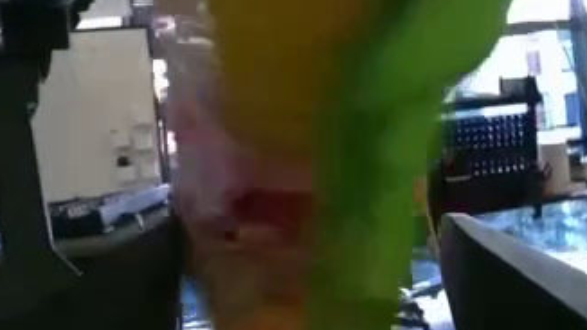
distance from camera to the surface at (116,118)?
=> I'd say 282.4 cm.
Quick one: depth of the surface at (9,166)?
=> Looks like 48.8 cm.
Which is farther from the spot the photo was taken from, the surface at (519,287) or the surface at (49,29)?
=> Farther: the surface at (49,29)
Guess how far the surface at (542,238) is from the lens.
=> Roughly 392.9 cm.
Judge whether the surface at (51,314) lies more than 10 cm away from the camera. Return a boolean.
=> False
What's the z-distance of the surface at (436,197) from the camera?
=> 218.9 cm or so.
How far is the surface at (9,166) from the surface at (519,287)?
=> Roughly 49.2 cm.
